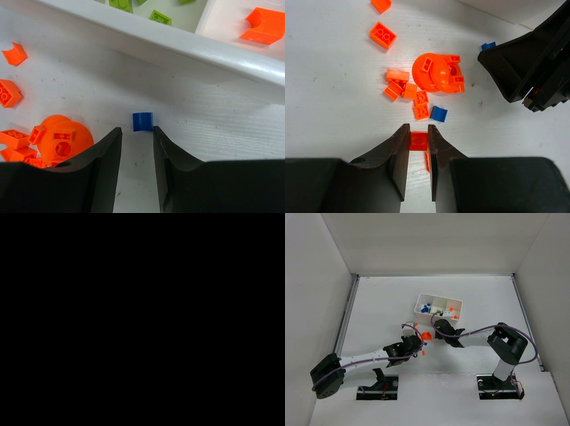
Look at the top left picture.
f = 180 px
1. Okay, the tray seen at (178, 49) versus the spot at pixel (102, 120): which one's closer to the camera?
the tray seen at (178, 49)
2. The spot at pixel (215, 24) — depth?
0.136m
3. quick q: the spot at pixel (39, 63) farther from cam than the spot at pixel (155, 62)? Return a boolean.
true
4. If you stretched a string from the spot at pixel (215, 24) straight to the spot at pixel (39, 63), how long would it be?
0.164m
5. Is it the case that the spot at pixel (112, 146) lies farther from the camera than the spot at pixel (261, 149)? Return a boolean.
false
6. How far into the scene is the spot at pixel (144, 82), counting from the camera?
0.153m
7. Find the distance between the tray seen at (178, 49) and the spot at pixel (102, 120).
0.120m
